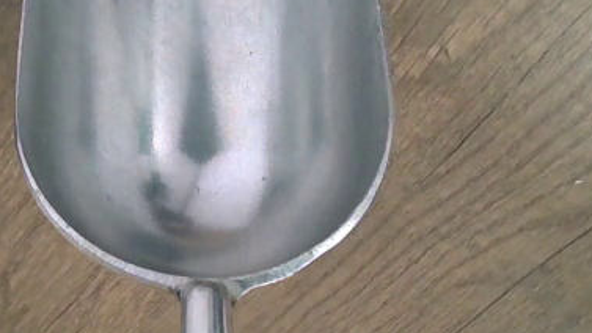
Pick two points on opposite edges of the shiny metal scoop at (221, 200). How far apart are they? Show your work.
True span ~ 4.7 cm
Edges: (38, 200), (369, 200)
Span in the image = 369 - 38 = 331 px
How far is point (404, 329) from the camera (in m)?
0.26
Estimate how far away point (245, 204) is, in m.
0.09
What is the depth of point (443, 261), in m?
0.25
